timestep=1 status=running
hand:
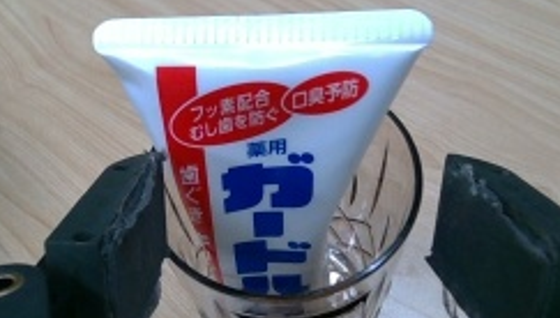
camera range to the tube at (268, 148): 10.1 cm
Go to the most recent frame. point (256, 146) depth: 10.1 cm
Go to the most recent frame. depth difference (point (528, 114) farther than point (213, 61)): 18.8 cm
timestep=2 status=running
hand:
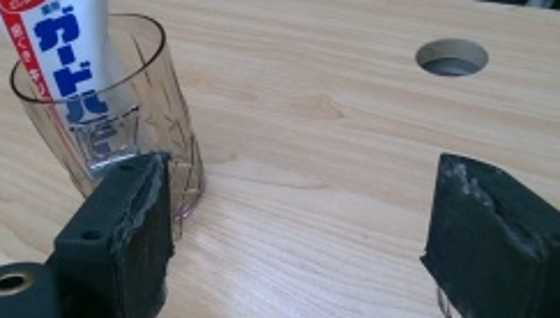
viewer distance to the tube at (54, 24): 20.6 cm
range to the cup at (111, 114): 22.3 cm
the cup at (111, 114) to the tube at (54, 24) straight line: 4.4 cm
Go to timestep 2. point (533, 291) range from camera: 7.2 cm
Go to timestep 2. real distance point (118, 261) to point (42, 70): 17.4 cm
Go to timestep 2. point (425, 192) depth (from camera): 28.1 cm
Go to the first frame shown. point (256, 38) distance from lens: 9.2 cm
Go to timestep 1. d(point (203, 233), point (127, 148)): 19.5 cm
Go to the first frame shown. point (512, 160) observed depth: 26.0 cm
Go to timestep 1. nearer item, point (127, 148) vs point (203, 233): Point (203, 233)
